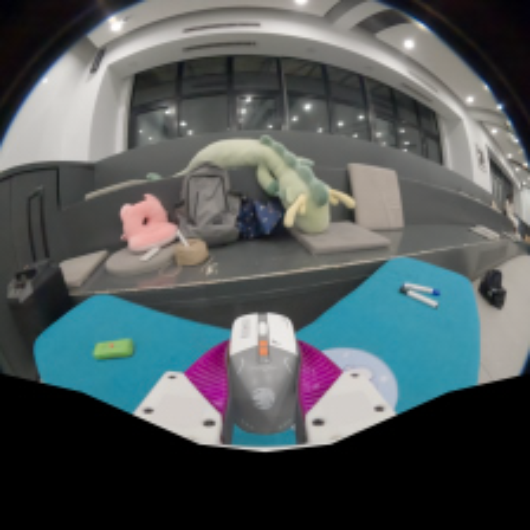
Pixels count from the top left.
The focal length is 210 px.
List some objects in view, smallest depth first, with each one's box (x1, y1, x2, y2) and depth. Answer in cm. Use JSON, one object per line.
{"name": "green eraser", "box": [92, 338, 135, 360], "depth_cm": 33.0}
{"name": "gray cushion", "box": [106, 244, 175, 277], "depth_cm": 78.7}
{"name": "brown tape roll", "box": [175, 239, 208, 265], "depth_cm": 82.4}
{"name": "green dragon plush toy", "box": [175, 135, 355, 234], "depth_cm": 91.8}
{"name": "gray cushion", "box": [291, 222, 390, 256], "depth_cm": 97.7}
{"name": "gray backpack", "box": [175, 163, 241, 246], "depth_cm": 98.2}
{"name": "pink plush toy", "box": [121, 194, 177, 253], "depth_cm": 99.3}
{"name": "dark blue fabric bag", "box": [237, 196, 284, 239], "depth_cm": 105.8}
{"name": "gray cushion", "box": [348, 163, 405, 230], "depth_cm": 122.7}

